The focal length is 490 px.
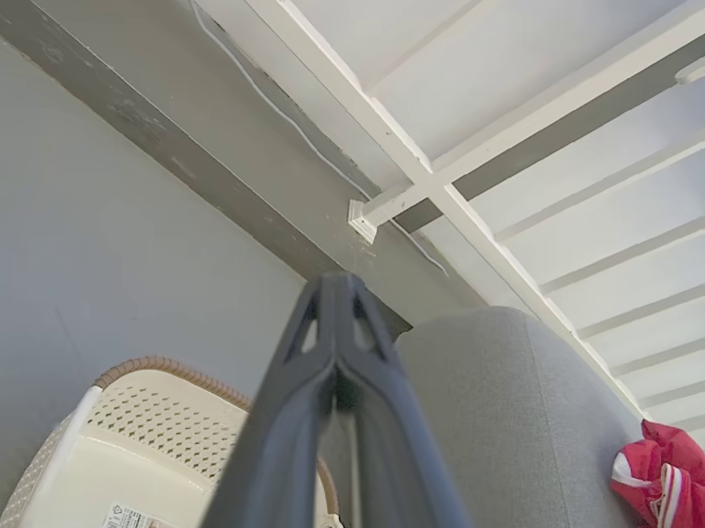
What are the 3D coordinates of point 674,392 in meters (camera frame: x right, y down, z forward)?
(0.875, 0.350, 1.376)

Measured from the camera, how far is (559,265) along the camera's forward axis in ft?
4.14

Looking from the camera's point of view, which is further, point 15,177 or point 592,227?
point 592,227

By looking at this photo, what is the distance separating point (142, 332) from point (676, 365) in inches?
51.28

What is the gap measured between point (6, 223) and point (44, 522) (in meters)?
0.31

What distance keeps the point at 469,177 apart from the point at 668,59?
1.321 feet

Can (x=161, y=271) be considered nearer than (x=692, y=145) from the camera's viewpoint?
Yes

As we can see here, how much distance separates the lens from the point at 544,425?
585 millimetres

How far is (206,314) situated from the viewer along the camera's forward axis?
0.66 metres

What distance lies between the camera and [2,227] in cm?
49.1

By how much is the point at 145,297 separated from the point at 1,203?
19.0cm

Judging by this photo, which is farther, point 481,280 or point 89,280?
point 481,280

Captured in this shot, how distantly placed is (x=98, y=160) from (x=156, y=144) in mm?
90

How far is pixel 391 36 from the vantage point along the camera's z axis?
945mm

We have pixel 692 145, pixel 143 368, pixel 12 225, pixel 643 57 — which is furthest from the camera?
pixel 692 145

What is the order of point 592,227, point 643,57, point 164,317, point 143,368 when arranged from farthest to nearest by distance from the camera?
point 592,227
point 643,57
point 164,317
point 143,368

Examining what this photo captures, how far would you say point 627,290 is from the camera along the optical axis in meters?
1.17

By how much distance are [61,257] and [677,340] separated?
4.427 feet

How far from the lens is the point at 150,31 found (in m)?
0.71

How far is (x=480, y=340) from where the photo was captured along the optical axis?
2.274 feet

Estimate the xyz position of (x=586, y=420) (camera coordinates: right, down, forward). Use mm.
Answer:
(291, 196, 628)

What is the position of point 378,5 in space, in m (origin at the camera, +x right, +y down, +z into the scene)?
(0.048, -0.483, 0.909)

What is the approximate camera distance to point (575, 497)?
0.53 m
